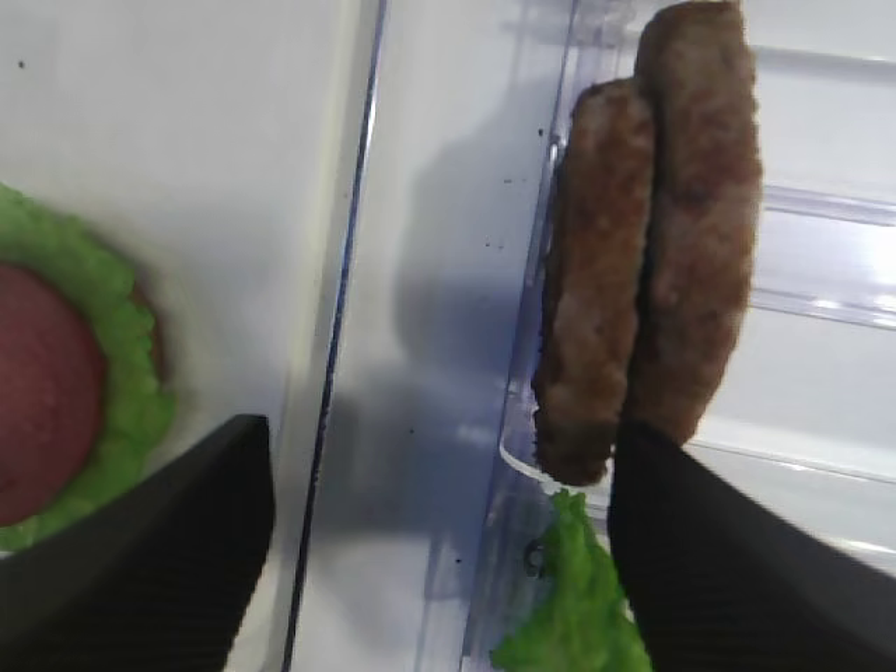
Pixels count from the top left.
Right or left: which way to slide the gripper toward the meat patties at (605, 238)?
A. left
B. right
B. right

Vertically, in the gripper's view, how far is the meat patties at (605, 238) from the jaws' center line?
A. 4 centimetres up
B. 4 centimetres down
A. 4 centimetres up

